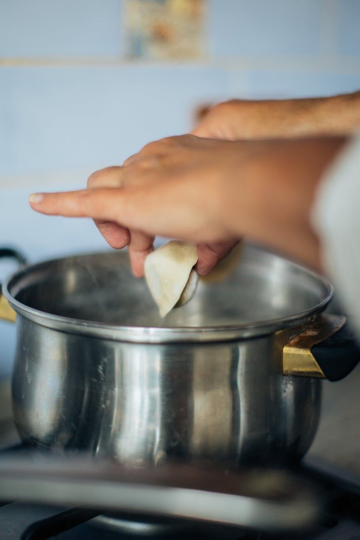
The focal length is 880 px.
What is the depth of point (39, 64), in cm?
80.3
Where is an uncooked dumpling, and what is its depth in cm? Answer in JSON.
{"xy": [172, 275], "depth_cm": 64.1}
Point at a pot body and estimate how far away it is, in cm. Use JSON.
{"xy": [162, 398], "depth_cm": 55.9}
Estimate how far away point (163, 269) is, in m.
0.640
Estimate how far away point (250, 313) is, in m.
0.779
